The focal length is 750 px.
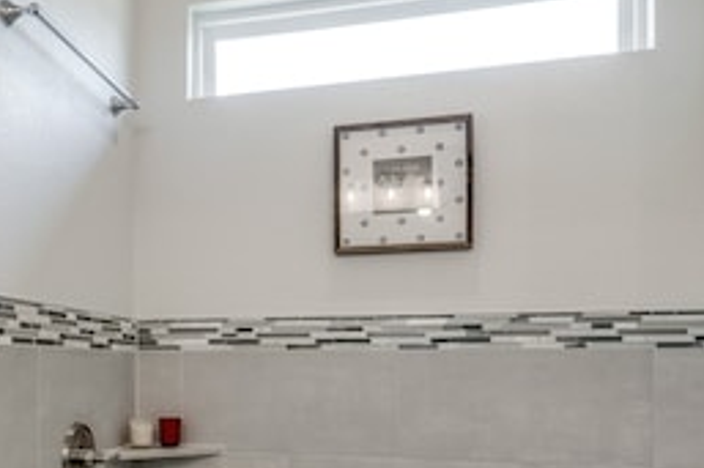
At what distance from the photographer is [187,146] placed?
7.90ft

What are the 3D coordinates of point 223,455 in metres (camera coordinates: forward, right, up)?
(2.22, -0.39, -0.68)

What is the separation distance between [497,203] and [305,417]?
81cm

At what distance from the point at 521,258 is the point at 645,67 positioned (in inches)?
23.1

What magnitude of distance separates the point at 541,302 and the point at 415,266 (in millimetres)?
350

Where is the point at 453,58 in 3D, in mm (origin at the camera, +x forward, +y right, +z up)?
(2499, 259, 491)

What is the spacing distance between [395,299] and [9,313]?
45.7 inches

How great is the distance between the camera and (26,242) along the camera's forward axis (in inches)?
63.3

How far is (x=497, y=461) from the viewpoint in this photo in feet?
7.20

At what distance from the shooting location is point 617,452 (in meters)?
2.19

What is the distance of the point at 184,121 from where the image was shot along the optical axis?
2422 mm

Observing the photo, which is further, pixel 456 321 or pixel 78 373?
pixel 456 321

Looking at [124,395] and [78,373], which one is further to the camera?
[124,395]

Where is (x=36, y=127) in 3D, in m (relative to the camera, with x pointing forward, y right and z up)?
(1.72, -0.74, 0.26)

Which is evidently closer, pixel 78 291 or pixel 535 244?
pixel 78 291

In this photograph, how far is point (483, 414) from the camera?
2.22 m

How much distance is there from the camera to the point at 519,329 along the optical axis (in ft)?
7.43

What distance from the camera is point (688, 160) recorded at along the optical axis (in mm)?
2340

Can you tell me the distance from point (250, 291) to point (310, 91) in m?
0.62

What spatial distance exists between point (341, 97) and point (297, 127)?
150 mm

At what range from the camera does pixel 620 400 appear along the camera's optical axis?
7.27ft
